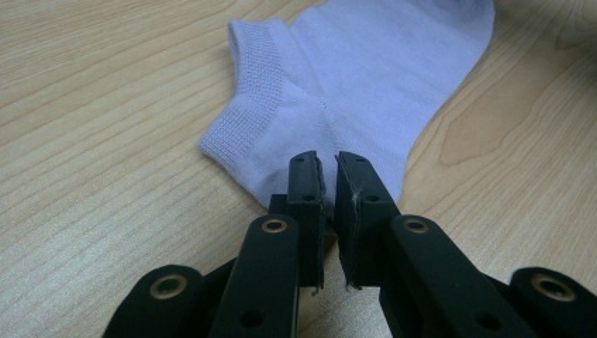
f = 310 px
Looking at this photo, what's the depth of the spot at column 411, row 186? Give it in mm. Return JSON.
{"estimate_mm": 120}
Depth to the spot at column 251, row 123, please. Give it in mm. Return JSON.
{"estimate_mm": 105}
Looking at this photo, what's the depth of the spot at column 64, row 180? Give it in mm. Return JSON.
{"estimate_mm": 104}
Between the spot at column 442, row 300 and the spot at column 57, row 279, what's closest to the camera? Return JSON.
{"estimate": "spot at column 442, row 300"}
